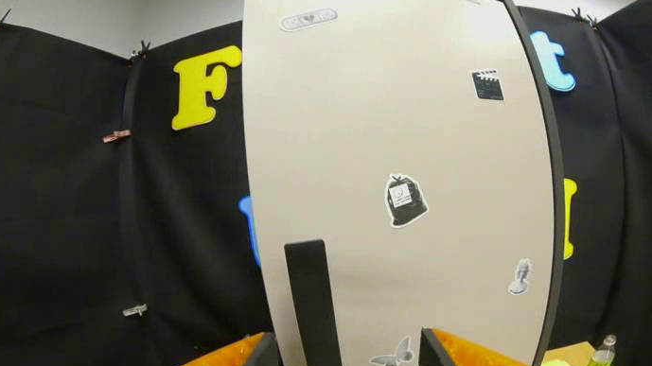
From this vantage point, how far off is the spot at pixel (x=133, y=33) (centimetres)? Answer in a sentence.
The camera is separated from the spot at pixel (x=133, y=33) by 107.4 centimetres.

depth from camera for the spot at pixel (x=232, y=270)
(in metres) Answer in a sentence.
Measured from the camera, the spot at pixel (x=232, y=270) is 0.904 metres away.

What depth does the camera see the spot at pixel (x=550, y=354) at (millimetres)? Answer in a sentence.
The spot at pixel (x=550, y=354) is at a depth of 579 millimetres.

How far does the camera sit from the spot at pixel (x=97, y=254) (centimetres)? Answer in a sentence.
From the viewpoint of this photo, the spot at pixel (x=97, y=254) is 78.0 centimetres away.

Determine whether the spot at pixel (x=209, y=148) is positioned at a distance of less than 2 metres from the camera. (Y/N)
Y

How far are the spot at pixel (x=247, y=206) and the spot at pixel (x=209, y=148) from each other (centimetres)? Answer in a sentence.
Taking depth into account, the spot at pixel (x=247, y=206) and the spot at pixel (x=209, y=148) are 24.9 centimetres apart.

